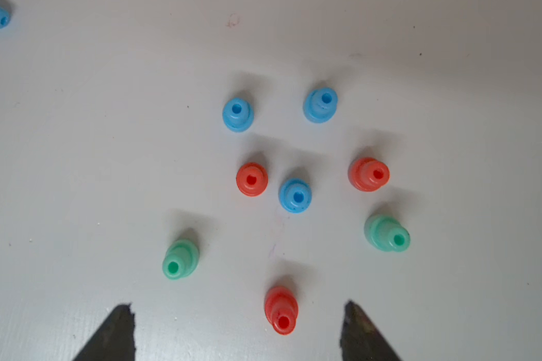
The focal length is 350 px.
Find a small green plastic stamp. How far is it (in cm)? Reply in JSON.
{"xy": [180, 263], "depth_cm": 25.3}
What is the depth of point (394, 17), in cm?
30.8
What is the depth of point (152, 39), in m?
0.31
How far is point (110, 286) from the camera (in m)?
0.29
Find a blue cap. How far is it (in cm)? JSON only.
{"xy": [321, 102], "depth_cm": 26.5}
